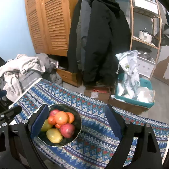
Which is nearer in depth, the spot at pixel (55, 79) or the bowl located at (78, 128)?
the bowl located at (78, 128)
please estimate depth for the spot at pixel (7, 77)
42.3 cm
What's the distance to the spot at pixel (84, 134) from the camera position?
31.9 cm
